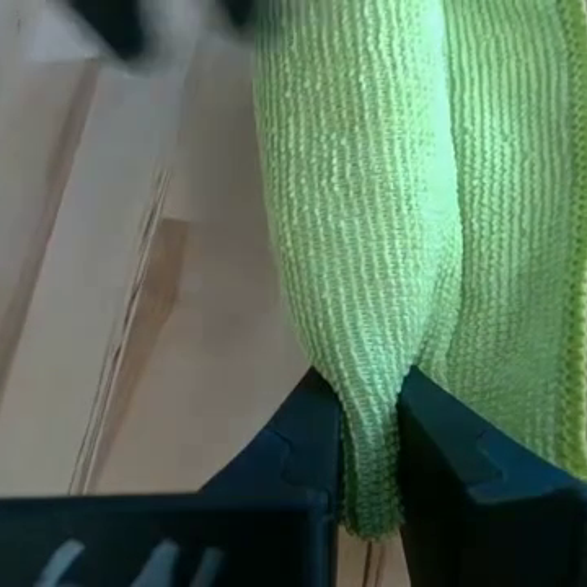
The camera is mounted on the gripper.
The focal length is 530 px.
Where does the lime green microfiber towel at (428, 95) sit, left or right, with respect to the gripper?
Right.

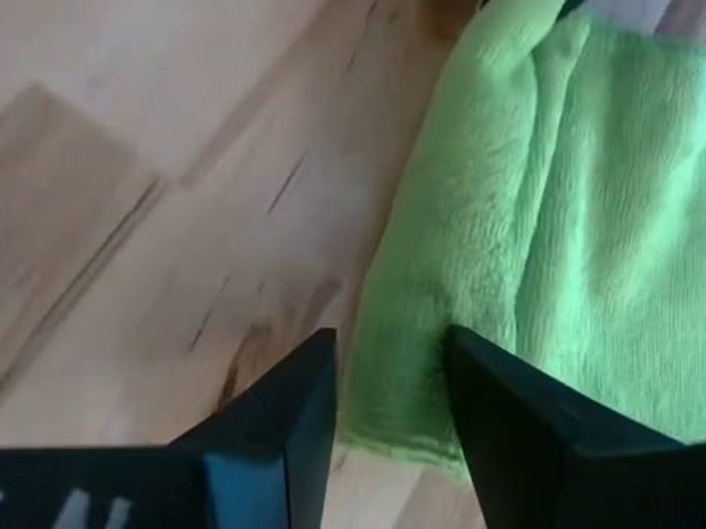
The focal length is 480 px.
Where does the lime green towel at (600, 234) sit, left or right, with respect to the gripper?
Right.

